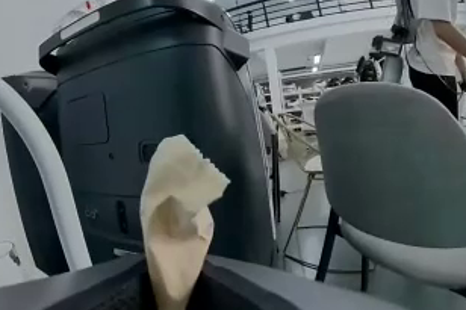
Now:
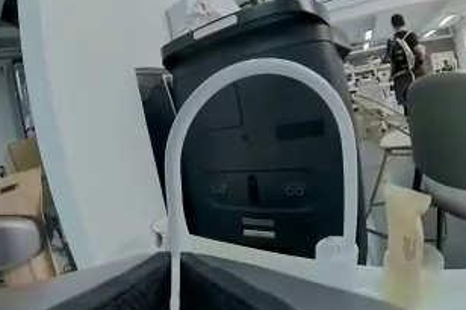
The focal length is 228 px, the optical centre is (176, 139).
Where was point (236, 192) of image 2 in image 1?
[107, 219]
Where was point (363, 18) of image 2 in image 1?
[313, 43]
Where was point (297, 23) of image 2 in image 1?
[180, 23]
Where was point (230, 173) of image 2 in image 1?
[100, 196]
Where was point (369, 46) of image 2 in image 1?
[317, 69]
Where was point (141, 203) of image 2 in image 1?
out of view
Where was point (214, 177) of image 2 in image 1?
[86, 199]
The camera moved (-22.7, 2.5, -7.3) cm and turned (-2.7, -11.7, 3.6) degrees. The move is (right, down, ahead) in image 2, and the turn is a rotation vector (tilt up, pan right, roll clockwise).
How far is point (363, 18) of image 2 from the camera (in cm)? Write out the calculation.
Same point in image 1: (313, 43)
Lens distortion: too large to triangulate
Depth ≈ 378.0 cm
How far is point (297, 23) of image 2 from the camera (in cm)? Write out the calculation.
Same point in image 1: (180, 23)
Lens distortion: too large to triangulate
Depth ≈ 49.3 cm
